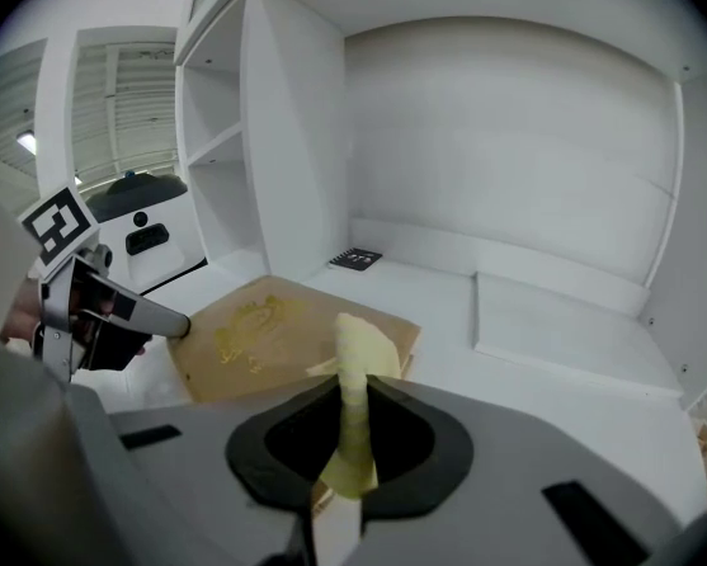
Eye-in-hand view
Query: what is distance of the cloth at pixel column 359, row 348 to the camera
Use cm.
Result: Approx. 9.8 cm
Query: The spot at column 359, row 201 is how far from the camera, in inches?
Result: Approx. 16.8 in
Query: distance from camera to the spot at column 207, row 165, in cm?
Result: Approx. 33.5 cm
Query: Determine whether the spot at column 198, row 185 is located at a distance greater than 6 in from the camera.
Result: Yes
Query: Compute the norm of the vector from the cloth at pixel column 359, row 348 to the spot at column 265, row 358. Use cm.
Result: Approx. 8.4 cm
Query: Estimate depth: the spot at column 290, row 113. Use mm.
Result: Approx. 218 mm
